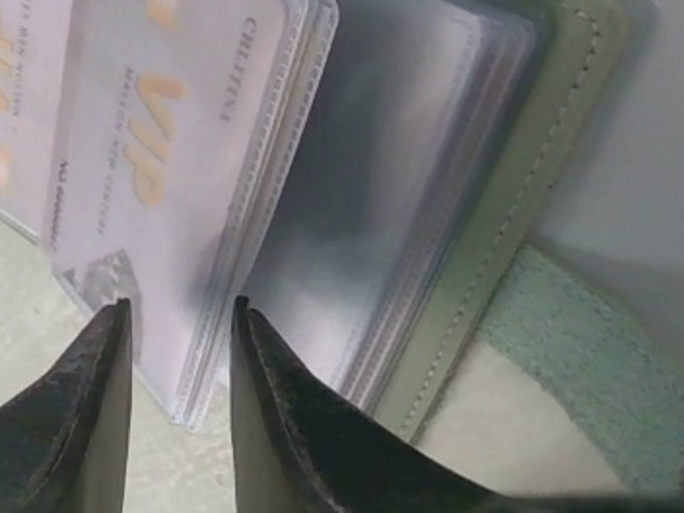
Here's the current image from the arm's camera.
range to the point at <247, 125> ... 13.7 centimetres.
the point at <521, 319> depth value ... 15.5 centimetres.
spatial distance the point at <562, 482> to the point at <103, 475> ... 10.0 centimetres.
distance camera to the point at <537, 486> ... 16.8 centimetres.
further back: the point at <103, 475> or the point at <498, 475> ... The point at <498, 475>.
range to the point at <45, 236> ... 18.6 centimetres.
